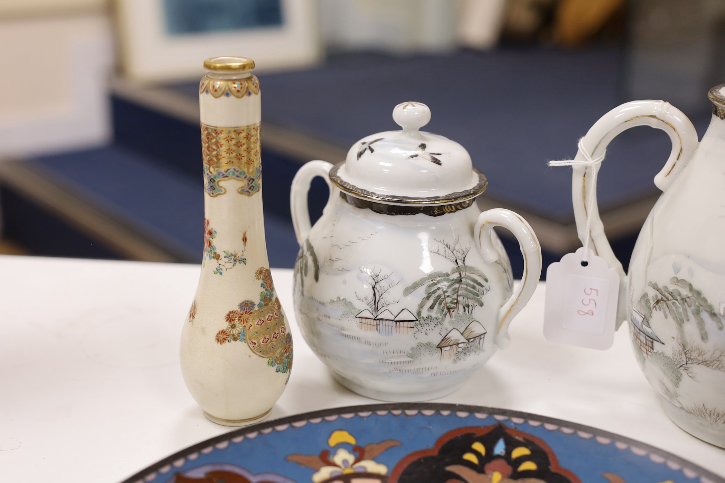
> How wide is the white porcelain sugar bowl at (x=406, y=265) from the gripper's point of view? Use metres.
0.098 metres or so.
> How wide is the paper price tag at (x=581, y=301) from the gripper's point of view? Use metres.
0.031 metres or so.
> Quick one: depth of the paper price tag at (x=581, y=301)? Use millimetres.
About 477 millimetres.
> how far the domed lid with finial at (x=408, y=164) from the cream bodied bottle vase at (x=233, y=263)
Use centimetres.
That's roughly 7.9 centimetres.
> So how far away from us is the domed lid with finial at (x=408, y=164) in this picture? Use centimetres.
Roughly 44.1 centimetres from the viewpoint.
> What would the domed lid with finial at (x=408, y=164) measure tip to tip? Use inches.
About 2.4 inches.
